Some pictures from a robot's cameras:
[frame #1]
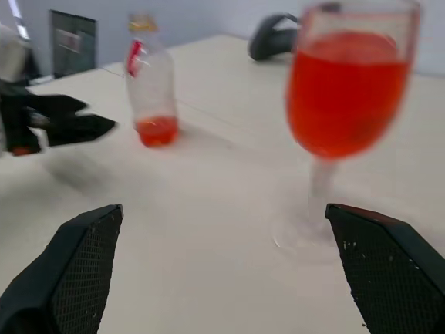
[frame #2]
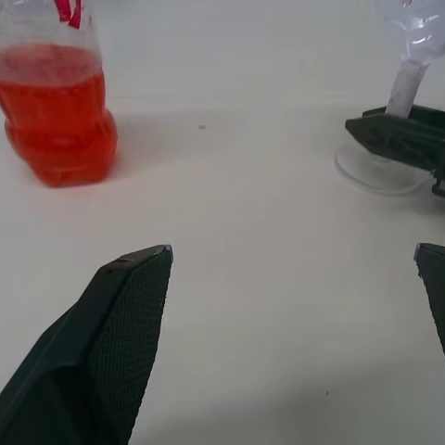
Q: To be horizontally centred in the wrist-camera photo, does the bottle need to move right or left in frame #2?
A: Right.
